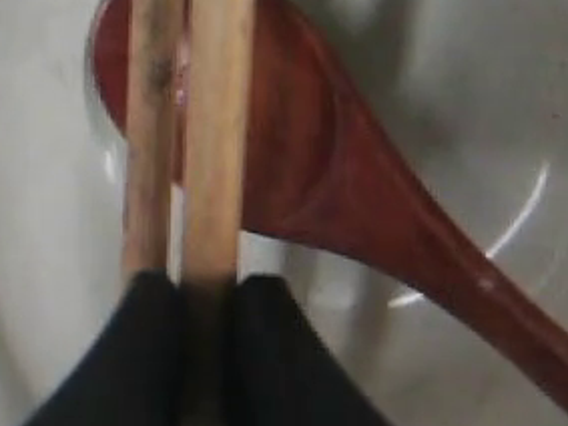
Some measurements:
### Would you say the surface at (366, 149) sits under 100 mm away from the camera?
No.

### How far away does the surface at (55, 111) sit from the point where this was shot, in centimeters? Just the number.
17.1

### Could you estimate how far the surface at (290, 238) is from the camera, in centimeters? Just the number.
15.7

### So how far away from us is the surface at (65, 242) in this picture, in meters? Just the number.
0.172

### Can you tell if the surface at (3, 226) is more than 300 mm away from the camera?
No.

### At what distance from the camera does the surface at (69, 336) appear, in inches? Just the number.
6.5

